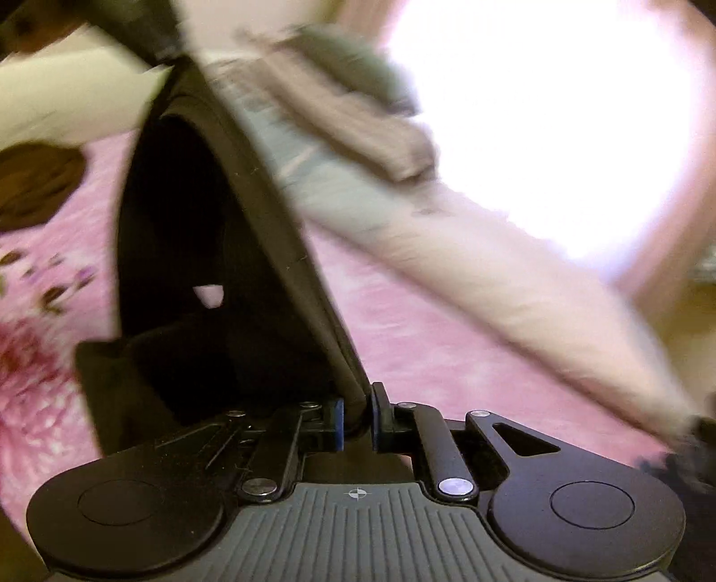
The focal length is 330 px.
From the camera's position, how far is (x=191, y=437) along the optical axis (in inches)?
2.99

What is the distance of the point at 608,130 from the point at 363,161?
1.36 m

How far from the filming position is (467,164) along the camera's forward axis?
4.835 ft

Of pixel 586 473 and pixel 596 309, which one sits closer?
pixel 586 473

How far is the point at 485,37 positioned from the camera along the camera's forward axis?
102.7 centimetres

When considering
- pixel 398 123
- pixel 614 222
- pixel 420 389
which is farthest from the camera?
pixel 614 222

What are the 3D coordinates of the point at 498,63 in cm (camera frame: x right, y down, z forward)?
(65.5, -109.3, 109.3)

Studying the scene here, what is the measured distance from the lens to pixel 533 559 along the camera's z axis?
3.7 centimetres

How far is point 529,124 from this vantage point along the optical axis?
1.23 meters

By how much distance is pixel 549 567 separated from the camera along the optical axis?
3.4cm

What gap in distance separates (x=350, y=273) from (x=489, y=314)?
0.29 meters

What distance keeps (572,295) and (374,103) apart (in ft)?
2.28

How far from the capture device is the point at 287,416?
9.0 centimetres

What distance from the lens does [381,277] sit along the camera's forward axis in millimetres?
632

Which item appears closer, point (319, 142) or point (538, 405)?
point (538, 405)

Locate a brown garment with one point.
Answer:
(36, 183)

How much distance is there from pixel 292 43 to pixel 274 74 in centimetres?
13.4

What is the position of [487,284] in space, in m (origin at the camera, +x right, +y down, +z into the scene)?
(0.278, -0.054, 0.644)
